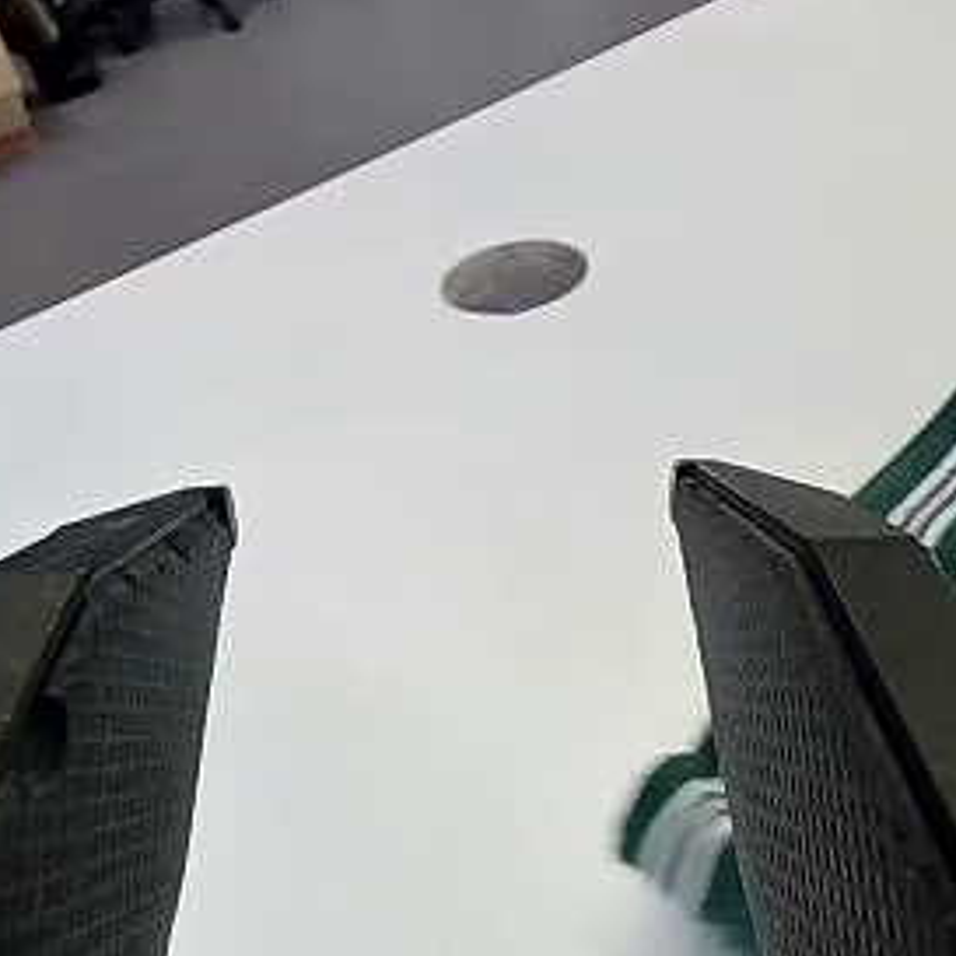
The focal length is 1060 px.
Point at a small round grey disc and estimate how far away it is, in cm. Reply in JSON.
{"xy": [516, 281], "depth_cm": 41.2}
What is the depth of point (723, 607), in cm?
8.8
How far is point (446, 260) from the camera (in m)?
0.436
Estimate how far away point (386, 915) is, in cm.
21.8
